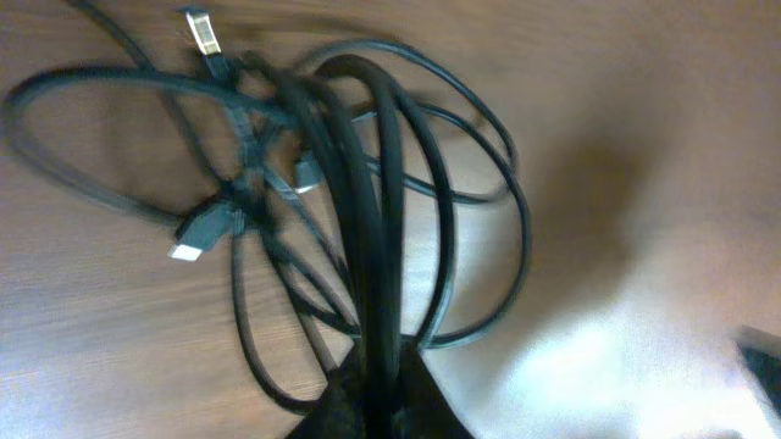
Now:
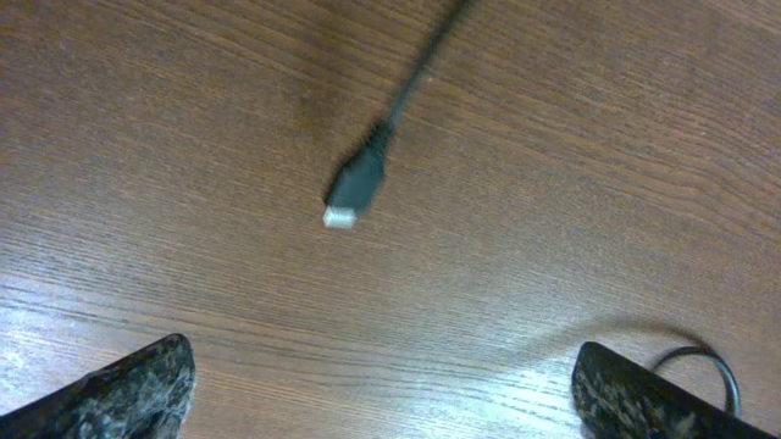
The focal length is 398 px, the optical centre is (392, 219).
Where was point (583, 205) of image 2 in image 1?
[401, 73]
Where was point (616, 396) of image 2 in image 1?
on the gripper
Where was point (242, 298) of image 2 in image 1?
[112, 268]
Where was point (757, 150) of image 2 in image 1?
out of view
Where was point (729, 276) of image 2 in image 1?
[551, 99]
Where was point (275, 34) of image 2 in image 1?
out of view
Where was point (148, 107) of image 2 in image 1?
out of view
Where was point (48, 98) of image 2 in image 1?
out of view
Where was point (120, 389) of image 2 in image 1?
on the gripper
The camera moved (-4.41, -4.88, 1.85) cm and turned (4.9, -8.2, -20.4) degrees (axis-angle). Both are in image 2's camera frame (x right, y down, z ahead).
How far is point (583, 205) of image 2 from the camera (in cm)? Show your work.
Match in image 1: (401, 73)
Lens distortion: small
With the camera's turn undone = (401, 73) rotated by (-4.9, 8.2, 20.4) degrees = (501, 129)
Shift in x = 501 - 583 = -82 px
Pixels from centre = 501 - 392 = 109 px
Depth = (focal length * move right - pixels from centre * move ahead) / shift = (398 * (-4.41) - 109 * 1.85) / (-82) = (-1755.18 - 201.65) / (-82) = -1956.83 / (-82) = 23.9 cm
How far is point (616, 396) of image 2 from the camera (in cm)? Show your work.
Match in image 1: it moves with the camera, so can't triangulate
Depth by eye ~ 8.0 cm
